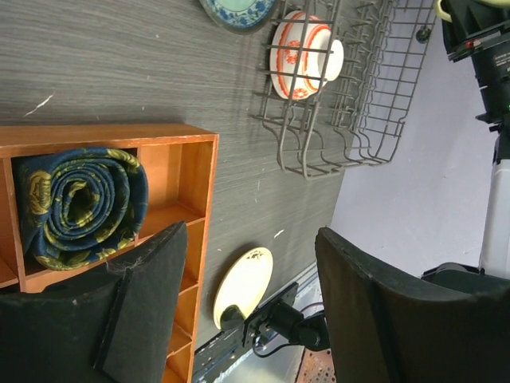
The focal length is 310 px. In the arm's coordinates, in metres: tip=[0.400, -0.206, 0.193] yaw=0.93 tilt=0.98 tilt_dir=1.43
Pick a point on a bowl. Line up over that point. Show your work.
Bowl: at (289, 32)
Where the gripper would land: (107, 164)
Gap right in the picture ≈ 0.265 m
Gap up in the picture ≈ 0.085 m
Picture right, in the arm's axes = (cos(yaw), sin(yaw)) = (cos(0.93), sin(0.93)) = (0.598, 0.802)
Picture up, in the arm's axes = (-sin(yaw), cos(yaw)) = (-0.802, 0.598)
Move = gap right · picture right + gap up · picture up = 0.265 · (0.598, 0.802) + 0.085 · (-0.802, 0.598) = (0.090, 0.263) m
Target = tip + move = (0.400, -0.206) + (0.090, 0.263) = (0.490, 0.057) m
Length of the move = √(0.090² + 0.263²) = 0.278 m
Already lined up (within 0.02 m)? 0.278 ≥ 0.02, so no
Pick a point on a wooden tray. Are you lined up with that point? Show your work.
Wooden tray: at (176, 153)
Where the gripper would land: (107, 164)
Gap right in the picture ≈ 0.098 m
Gap up in the picture ≈ -0.031 m, ignoring height (the point only appears above the landing spot because of the viewpoint)
Picture right, in the arm's axes = (cos(yaw), sin(yaw)) = (cos(0.93), sin(0.93)) = (0.598, 0.802)
Picture up, in the arm's axes = (-sin(yaw), cos(yaw)) = (-0.802, 0.598)
Move = gap right · picture right + gap up · picture up = 0.098 · (0.598, 0.802) + (-0.031) · (-0.802, 0.598) = (0.083, 0.060) m
Target = tip + move = (0.400, -0.206) + (0.083, 0.060) = (0.483, -0.146) m
Length of the move = √(0.083² + 0.060²) = 0.102 m
Lined up (within 0.02 m)? 0.102 ≥ 0.02, so no
